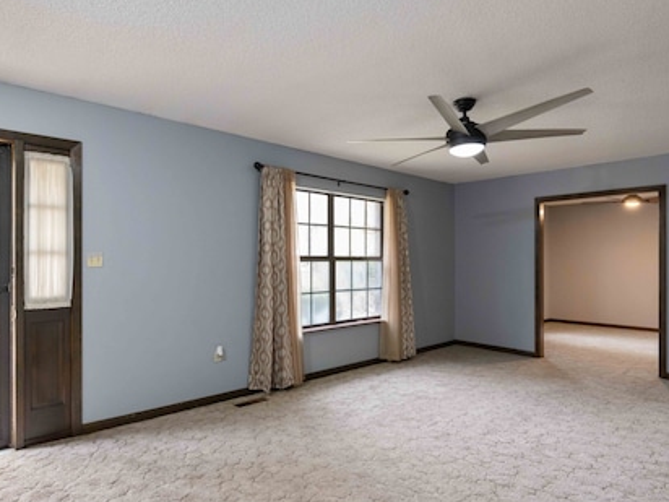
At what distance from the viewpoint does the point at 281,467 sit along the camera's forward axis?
3116mm

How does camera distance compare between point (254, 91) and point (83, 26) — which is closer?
point (83, 26)

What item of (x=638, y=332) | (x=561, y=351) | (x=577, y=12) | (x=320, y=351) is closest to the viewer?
(x=577, y=12)

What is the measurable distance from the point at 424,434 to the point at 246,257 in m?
2.28

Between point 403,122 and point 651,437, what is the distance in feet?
10.3

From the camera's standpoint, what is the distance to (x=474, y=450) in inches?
136

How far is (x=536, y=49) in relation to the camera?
111 inches

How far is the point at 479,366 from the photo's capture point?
609 cm

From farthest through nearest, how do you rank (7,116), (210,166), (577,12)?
(210,166)
(7,116)
(577,12)

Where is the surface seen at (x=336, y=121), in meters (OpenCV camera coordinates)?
(0.01, -1.14, 4.20)

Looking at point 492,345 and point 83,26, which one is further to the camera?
point 492,345

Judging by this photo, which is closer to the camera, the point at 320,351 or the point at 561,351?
the point at 320,351

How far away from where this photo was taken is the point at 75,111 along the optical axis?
359 centimetres

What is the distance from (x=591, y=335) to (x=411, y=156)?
5444mm

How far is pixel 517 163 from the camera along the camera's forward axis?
603 cm

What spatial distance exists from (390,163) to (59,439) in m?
4.42

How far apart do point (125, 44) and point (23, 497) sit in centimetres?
263

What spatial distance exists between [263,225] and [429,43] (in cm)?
257

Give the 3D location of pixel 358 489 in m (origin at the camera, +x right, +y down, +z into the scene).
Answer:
(0.13, 1.39, 2.85)

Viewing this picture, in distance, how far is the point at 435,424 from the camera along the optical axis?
156 inches

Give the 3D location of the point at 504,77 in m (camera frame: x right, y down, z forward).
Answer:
(1.10, -1.14, 3.21)

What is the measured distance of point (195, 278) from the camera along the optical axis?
14.2ft

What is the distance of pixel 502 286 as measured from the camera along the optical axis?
703 centimetres
